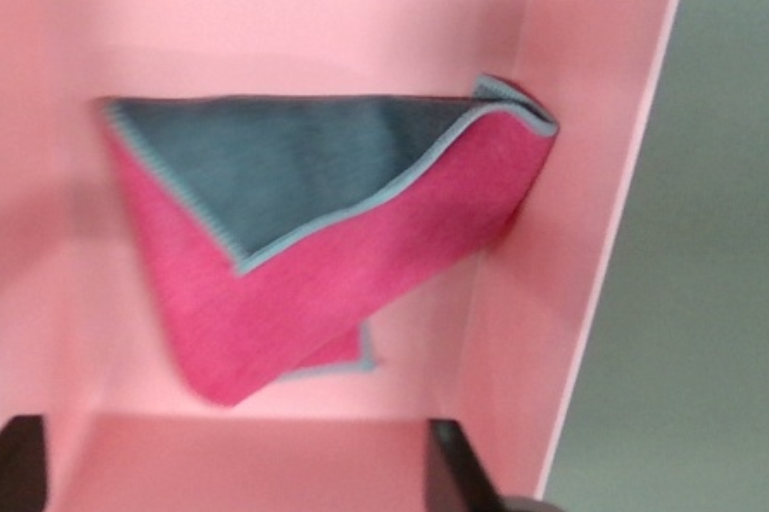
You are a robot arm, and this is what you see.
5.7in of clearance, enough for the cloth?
nope
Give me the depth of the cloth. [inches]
13.2
